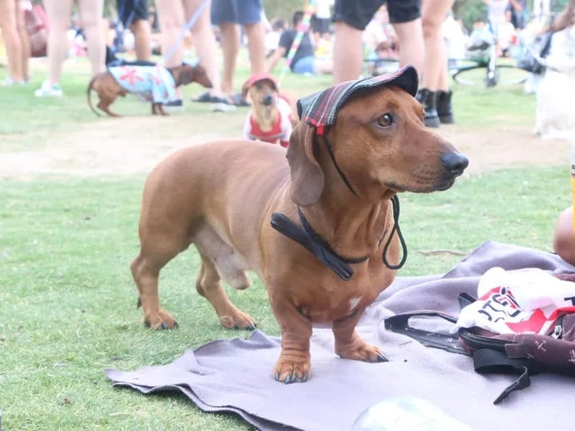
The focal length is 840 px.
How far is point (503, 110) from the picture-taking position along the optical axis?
393 inches

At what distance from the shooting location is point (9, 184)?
6302 mm

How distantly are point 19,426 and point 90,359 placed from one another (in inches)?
24.1

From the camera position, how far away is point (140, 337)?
10.4 feet

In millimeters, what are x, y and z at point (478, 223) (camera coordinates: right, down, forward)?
(1111, 47, 4859)

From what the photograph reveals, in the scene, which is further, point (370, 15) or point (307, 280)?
point (370, 15)

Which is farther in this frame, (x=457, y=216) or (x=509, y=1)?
(x=509, y=1)

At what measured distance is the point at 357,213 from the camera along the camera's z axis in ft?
8.32

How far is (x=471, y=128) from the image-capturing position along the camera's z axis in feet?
26.6

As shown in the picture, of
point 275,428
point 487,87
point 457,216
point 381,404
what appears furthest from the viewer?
point 487,87

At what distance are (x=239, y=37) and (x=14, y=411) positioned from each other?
8.75 metres

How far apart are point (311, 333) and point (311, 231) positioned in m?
0.36

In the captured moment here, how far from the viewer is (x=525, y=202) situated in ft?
17.4

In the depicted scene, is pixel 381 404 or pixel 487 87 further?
pixel 487 87

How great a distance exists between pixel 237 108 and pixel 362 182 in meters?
7.85

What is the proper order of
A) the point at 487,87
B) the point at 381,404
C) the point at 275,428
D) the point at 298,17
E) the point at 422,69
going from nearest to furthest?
the point at 381,404
the point at 275,428
the point at 422,69
the point at 487,87
the point at 298,17

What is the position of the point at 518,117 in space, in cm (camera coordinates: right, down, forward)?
(258, -110, 935)

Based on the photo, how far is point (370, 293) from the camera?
269cm

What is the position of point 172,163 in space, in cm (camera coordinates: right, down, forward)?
(-45, -20, 327)

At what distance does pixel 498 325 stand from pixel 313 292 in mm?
630

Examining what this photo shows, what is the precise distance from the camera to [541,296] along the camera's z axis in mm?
2716

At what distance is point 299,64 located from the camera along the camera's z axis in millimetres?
18656

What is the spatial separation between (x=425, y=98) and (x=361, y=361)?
14.4ft
